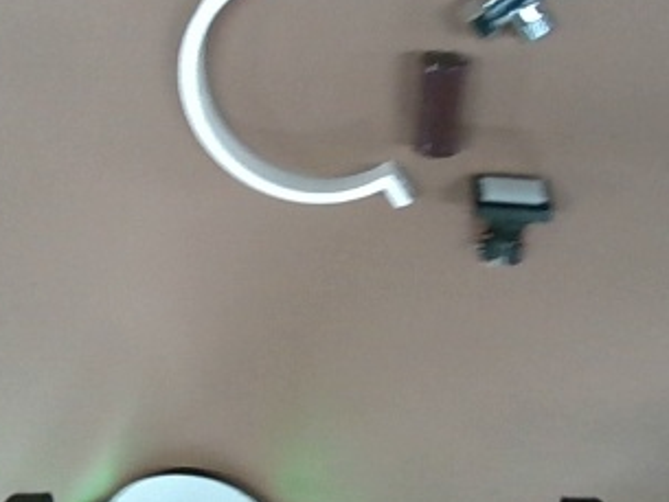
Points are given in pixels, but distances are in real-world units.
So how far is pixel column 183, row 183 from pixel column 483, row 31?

About 22.3cm, straight-line.

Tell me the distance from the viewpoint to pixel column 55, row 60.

Approximately 54.0cm.

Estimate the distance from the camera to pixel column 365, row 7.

That's 51.0cm.

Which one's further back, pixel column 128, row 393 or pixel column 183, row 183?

Looks like pixel column 128, row 393.

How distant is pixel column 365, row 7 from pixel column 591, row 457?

Straight line: 40.5cm.

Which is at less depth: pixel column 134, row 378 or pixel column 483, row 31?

Pretty sure it's pixel column 483, row 31.

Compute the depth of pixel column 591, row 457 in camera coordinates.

It's 68.4cm away.

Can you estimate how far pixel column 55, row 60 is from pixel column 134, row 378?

Close to 25.7cm.

